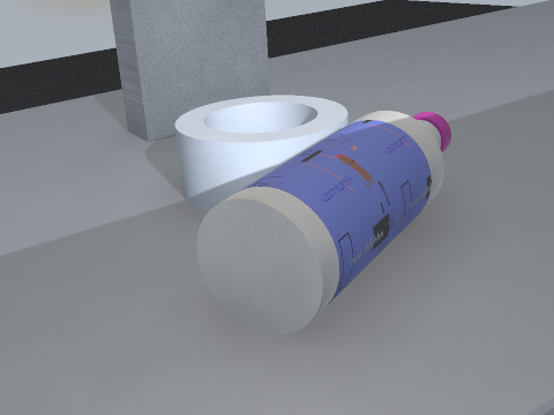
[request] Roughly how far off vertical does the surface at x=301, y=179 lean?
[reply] 78°
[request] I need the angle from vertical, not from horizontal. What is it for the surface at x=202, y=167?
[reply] 0°
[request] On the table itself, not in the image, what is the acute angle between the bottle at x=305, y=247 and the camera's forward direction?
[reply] 32°
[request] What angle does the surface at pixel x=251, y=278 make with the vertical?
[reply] 0°
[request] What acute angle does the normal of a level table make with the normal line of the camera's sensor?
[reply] 67°
